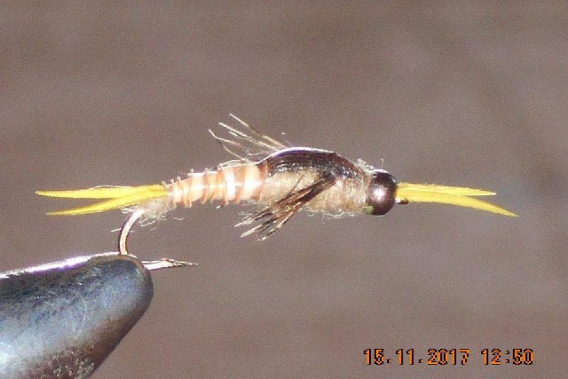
1. What is the real-world size of the artificial nymph fly at (271, 186) at its longest?
Options: 5.1 cm | 3.3 cm
3.3 cm
2. please estimate depth for the yellow tail fiber at (108, 194)
Options: 12.3 cm | 1.8 cm | 3.4 cm | 6.5 cm
6.5 cm
3. Give an estimate of the distance between the yellow tail fiber at (108, 194) and the artificial nymph fly at (271, 186). (in centimeters)
1.2 cm
4. What distance separates the artificial nymph fly at (271, 186) from the camera?
Options: 4.8 cm | 6.9 cm
6.9 cm
